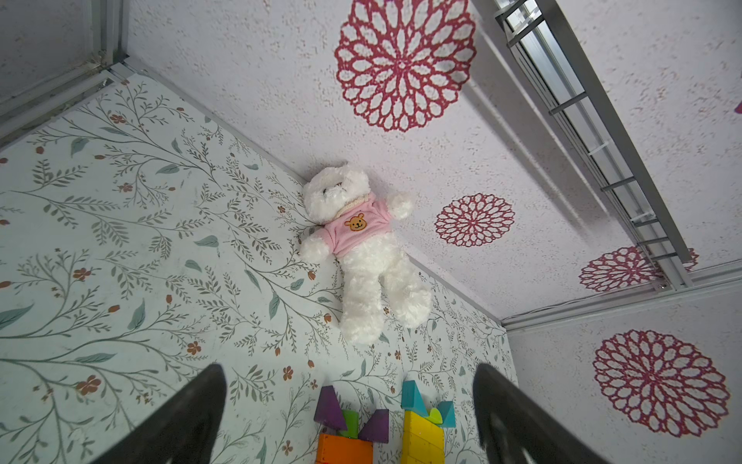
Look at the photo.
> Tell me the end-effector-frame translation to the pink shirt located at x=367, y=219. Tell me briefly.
It's 0.025m to the right, 0.109m down and 0.364m forward.
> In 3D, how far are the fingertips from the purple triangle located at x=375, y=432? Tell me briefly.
Around 0.372m, I'd say.
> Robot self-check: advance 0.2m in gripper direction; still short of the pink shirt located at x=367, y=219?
Yes
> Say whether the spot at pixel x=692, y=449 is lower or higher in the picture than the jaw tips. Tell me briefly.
The spot at pixel x=692, y=449 is lower in the picture.
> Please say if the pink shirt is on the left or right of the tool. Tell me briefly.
Easy: right.
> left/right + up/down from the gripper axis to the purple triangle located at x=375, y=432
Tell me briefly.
It's 0.032m to the right and 0.337m down.
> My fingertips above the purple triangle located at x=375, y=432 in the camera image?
Yes.
